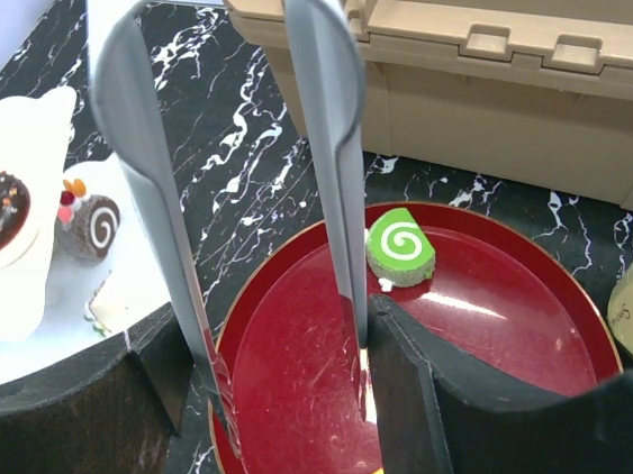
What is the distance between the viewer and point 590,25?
0.275 meters

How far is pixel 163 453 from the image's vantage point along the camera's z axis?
113 mm

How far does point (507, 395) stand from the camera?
0.070 meters

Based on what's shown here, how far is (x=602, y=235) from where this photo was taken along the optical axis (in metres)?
0.413

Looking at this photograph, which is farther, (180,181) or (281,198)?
(180,181)

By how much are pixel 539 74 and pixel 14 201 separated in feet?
1.082

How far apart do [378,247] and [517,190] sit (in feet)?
0.488

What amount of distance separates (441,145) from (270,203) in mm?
172

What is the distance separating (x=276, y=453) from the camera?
37.1 centimetres

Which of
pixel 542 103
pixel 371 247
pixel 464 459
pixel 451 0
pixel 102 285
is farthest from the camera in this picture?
pixel 102 285

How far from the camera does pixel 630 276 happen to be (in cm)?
31.7

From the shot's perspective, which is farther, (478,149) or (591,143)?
(478,149)

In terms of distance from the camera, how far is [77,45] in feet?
2.191

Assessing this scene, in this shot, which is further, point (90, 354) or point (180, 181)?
point (180, 181)

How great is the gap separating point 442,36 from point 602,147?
0.507 ft

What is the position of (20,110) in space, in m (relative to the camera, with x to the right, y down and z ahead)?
(-0.208, -0.089, 0.337)

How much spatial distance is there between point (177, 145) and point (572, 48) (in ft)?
1.320

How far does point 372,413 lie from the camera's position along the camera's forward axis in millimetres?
374

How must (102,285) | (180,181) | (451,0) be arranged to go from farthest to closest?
(180,181) → (102,285) → (451,0)

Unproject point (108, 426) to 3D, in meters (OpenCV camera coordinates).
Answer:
(-0.034, 0.031, 0.079)

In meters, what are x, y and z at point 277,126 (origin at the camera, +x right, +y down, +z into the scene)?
(-0.043, -0.120, 0.533)

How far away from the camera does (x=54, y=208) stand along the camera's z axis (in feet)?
0.998

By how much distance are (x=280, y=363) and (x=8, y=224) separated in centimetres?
22.4
